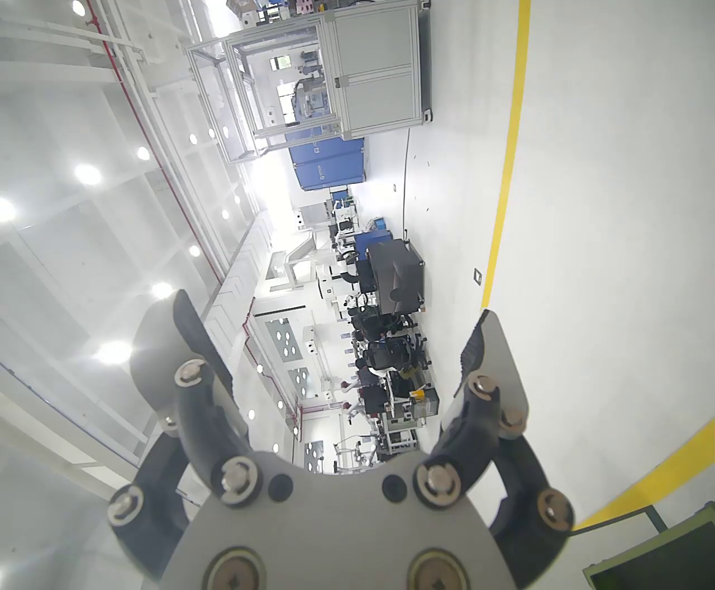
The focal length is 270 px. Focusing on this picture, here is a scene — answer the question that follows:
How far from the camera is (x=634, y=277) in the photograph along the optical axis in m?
0.437

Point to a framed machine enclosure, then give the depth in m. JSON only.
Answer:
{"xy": [363, 66], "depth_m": 1.775}

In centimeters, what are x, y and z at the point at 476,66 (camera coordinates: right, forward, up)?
(67.8, 128.3, 119.1)

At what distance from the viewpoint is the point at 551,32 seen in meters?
0.749

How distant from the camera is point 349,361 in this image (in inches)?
288.03

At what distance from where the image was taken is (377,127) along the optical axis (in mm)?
2022

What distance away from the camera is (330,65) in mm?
1736

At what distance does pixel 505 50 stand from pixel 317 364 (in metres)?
7.165

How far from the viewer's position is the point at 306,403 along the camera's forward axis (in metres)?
7.745

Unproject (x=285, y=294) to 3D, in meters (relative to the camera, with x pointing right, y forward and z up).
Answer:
(-1.520, 6.987, 0.140)

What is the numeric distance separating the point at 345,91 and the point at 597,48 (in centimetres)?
167.1

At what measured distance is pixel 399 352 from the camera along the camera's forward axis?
4314 millimetres

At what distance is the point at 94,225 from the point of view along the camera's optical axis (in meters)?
3.230
